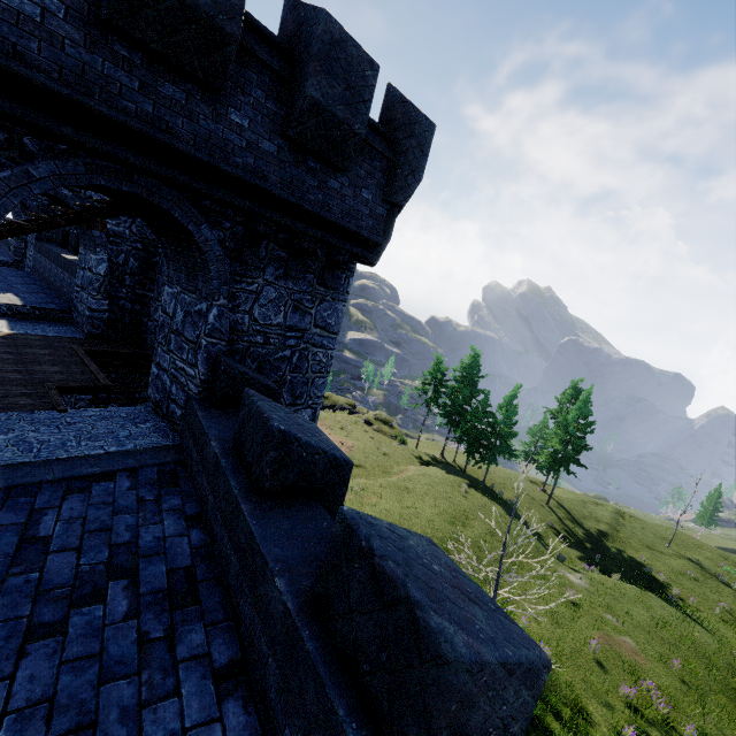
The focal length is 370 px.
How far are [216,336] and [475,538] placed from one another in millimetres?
24101

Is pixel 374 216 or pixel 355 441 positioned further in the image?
pixel 355 441

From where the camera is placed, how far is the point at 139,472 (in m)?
5.93

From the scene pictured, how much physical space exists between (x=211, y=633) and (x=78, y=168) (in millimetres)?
5756

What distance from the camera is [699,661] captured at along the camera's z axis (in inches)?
800

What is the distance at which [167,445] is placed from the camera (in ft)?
22.5

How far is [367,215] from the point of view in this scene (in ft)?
26.3

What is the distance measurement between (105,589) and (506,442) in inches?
1481

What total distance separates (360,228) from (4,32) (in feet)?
18.2

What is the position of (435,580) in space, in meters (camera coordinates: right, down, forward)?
(0.48, 1.51, 2.62)

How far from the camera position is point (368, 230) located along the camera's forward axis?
818cm

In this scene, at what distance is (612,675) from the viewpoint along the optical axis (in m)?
17.2

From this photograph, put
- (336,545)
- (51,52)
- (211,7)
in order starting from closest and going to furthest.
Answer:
(336,545) → (51,52) → (211,7)

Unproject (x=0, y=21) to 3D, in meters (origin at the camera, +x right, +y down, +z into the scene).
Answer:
(-3.70, -3.49, 3.70)

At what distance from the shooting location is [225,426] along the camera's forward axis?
5.98 m

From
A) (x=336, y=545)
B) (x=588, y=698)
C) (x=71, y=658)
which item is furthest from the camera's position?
(x=588, y=698)

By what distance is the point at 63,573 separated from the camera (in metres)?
3.90

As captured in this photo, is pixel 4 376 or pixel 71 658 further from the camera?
pixel 4 376

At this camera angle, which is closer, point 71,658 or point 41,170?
point 71,658

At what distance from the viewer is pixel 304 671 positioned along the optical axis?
2.68m

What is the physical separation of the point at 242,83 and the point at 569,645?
24.9m

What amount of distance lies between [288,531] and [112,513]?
282 cm

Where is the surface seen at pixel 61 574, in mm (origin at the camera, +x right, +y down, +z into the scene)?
(-3235, 2179, 3885)
